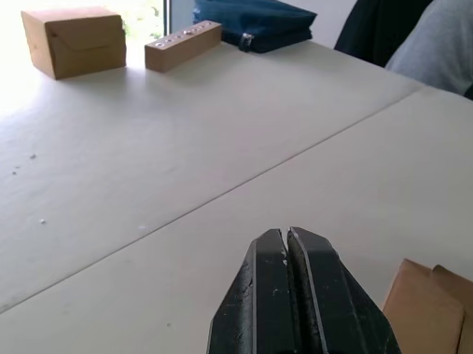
> longest dimension the box near (78, 41)
Answer in mm. Tell me briefly.
About 111 mm, I think.
> Estimate the box near (78, 41)'s real width, not how big it looks in the image. Answer in mm. Tell me briefly.
74 mm, roughly.
> What's the depth to the box near (78, 41) in mm? Tell me briefly.
Approximately 434 mm.
